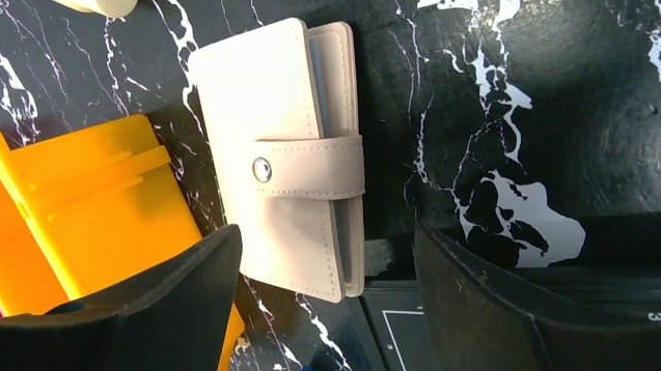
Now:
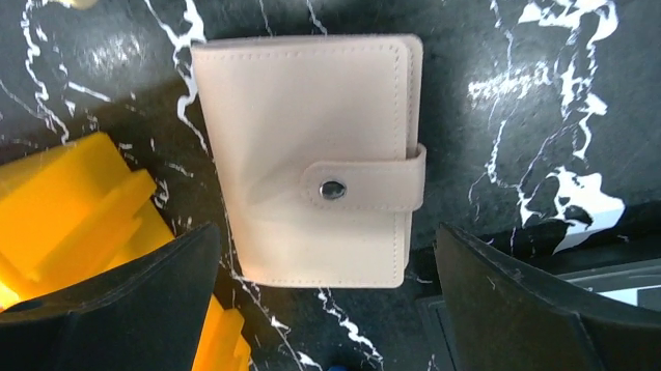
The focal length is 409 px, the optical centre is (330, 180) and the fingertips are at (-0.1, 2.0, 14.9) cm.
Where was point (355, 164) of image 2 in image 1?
[276, 143]
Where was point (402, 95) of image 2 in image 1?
[305, 74]
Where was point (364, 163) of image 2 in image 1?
[284, 142]
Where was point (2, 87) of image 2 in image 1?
[97, 80]
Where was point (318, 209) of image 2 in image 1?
[257, 191]
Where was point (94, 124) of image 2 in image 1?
[141, 109]
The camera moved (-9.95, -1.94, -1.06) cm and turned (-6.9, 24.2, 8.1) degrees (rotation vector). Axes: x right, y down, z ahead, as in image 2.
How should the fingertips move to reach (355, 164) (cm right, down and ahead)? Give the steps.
Match in image 1: (276, 143)
Lens distortion: small
Corrected for the turn = (276, 143) rotated by (6.9, -24.2, -8.1) degrees = (64, 105)
Parallax in x = 64 - 355 = -291 px
Pixels from centre = 64 - 330 = -266 px
Depth = (focal length * move right - pixels from centre * move ahead) / parallax = (409 * (-9.95) - (-266) * (-1.06)) / (-291) = (-4069.55 - 281.96) / (-291) = -4351.51 / (-291) = 15.0 cm
Right of the camera = (x - centre x) * depth / focal length = (355 - 330) * 15.0 / 409 = 0.9 cm
Down from the camera = (y - centre y) * depth / focal length = (164 - 180) * 15.0 / 409 = -0.6 cm
Offset = (right, down, depth) - fingertips = (0.9, -0.6, 15.0) - (-0.1, 2.0, 14.9) = (1.0, -2.6, 0.1) cm
Would closing now pinch that exact spot? no
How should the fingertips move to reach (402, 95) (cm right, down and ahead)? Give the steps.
Match in image 1: (305, 74)
Lens distortion: small
Corrected for the turn = (305, 74) rotated by (6.9, -24.2, -8.1) degrees = (87, 19)
Parallax in x = 87 - 402 = -315 px
Pixels from centre = 87 - 330 = -243 px
Depth = (focal length * move right - pixels from centre * move ahead) / parallax = (409 * (-9.95) - (-243) * (-1.06)) / (-315) = (-4069.55 - 257.58) / (-315) = -4327.13 / (-315) = 13.7 cm
Right of the camera = (x - centre x) * depth / focal length = (402 - 330) * 13.7 / 409 = 2.4 cm
Down from the camera = (y - centre y) * depth / focal length = (95 - 180) * 13.7 / 409 = -2.8 cm
Offset = (right, down, depth) - fingertips = (2.4, -2.8, 13.7) - (-0.1, 2.0, 14.9) = (2.5, -4.8, -1.2) cm
Would closing now pinch that exact spot? no
